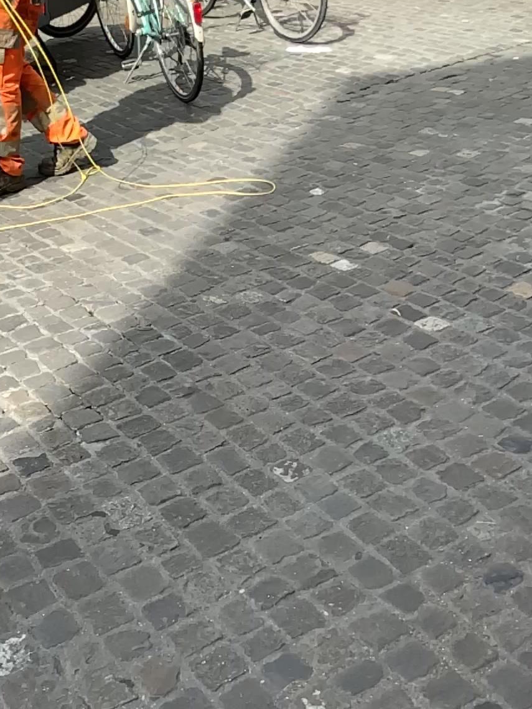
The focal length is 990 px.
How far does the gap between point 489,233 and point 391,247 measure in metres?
0.39

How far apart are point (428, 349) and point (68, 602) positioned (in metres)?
1.40

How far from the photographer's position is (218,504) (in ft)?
7.66

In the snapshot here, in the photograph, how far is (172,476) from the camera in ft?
7.96

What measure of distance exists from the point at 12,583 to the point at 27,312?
1337 millimetres

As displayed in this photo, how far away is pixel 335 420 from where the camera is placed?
2649mm

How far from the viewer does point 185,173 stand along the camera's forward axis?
4.46m

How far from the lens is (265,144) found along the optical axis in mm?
4792

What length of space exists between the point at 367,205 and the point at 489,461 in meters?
1.79

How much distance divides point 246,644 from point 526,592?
1.97 ft

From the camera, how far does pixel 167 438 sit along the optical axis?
257 cm

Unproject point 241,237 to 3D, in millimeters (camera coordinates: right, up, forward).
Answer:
(-93, 438, 3763)

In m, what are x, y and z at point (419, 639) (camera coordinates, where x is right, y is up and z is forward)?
(0.30, -0.56, 1.96)

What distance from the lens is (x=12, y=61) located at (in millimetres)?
4143

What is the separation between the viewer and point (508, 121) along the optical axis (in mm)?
5037

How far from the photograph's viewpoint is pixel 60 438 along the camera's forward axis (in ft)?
8.42

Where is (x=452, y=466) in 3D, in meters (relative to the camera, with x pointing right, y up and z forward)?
(0.46, -0.28, 2.47)
